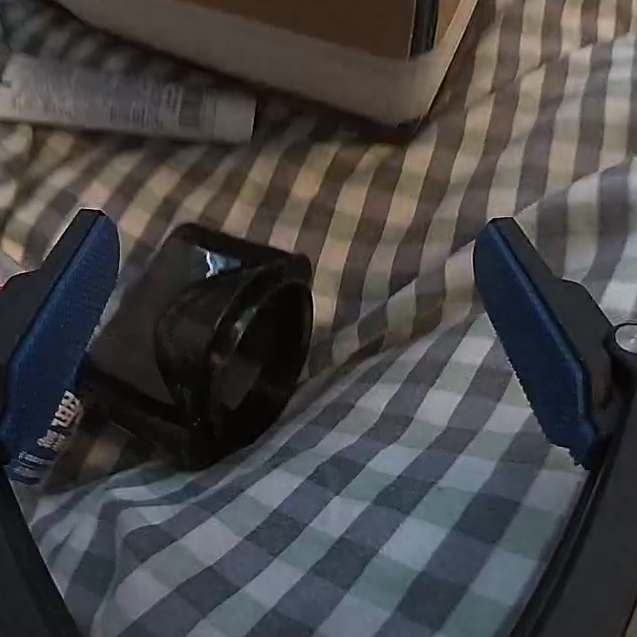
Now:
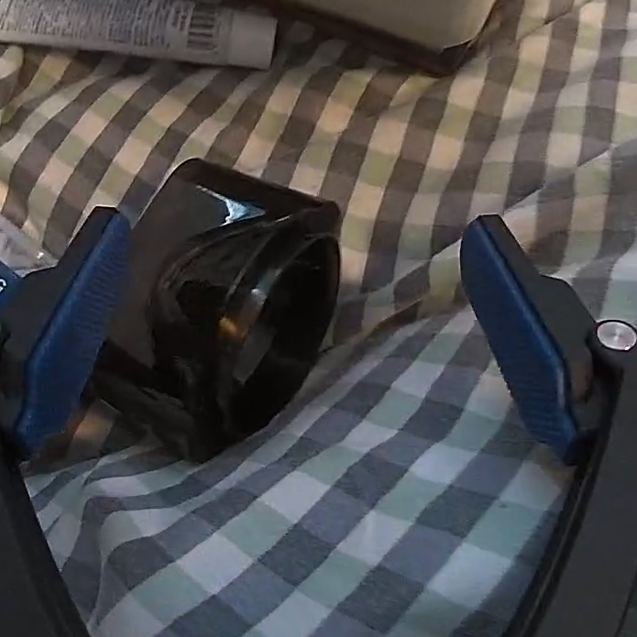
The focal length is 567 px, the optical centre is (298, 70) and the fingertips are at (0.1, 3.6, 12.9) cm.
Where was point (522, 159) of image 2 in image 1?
[466, 214]
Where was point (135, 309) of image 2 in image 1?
[144, 350]
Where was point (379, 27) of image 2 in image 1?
[341, 107]
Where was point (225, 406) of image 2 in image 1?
[216, 422]
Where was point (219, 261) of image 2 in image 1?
[208, 303]
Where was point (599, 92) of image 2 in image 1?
[534, 151]
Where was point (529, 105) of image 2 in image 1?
[473, 167]
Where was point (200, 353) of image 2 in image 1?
[194, 380]
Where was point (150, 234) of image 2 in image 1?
[152, 286]
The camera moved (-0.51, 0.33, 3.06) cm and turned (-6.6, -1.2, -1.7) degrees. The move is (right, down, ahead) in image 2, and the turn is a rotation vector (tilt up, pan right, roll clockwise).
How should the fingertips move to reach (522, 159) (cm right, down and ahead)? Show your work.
In image 1: (466, 214)
Lens distortion: too large to triangulate
Depth ≈ 15.0 cm
Right of the camera ≈ 6.3 cm
Down from the camera ≈ 2.5 cm
Offset = (right, down, depth) − fingertips = (6.3, 2.5, 15.0) − (0.1, 3.6, 12.9) = (6.2, -1.1, 2.1) cm
Would closing now pinch that exact spot? no
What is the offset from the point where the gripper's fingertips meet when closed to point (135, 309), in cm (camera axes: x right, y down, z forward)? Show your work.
In image 1: (144, 350)
Lens distortion: too large to triangulate
Depth ≈ 12.2 cm
Right of the camera ≈ -3.9 cm
Down from the camera ≈ 5.7 cm
Offset = (right, down, depth) − fingertips = (-3.9, 5.7, 12.2) − (0.1, 3.6, 12.9) = (-4.0, 2.1, -0.7) cm
Would closing now pinch that exact spot? maybe
